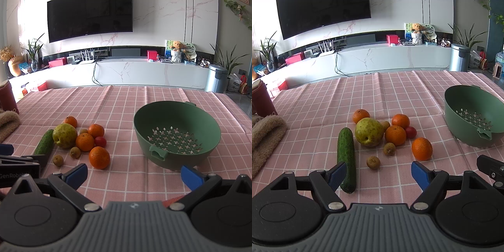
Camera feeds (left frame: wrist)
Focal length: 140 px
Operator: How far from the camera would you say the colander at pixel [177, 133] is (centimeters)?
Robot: ~36.7 centimeters.
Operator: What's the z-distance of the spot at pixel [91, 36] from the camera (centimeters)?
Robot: ~166.3 centimeters.
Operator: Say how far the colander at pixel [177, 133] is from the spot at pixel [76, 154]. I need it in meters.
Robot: ~0.255 meters.
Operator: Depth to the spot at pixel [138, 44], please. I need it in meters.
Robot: ~1.705 meters.
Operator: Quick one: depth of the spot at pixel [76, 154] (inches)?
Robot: ~12.2 inches.
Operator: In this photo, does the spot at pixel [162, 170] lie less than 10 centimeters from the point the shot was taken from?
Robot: Nope.
